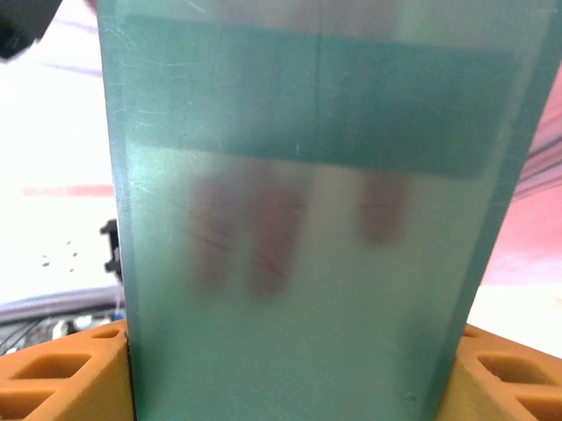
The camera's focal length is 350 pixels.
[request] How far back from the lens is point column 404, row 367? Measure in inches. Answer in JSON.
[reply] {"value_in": 2.7}
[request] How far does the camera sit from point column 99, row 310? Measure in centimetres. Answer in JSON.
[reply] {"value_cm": 65.7}
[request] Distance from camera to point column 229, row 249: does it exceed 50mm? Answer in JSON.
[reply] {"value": true}
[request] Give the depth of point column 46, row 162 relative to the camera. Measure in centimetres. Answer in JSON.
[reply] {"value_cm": 63.2}
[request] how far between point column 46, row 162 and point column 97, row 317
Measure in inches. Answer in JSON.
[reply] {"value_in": 12.0}
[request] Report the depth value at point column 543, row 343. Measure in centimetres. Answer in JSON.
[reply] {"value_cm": 18.9}
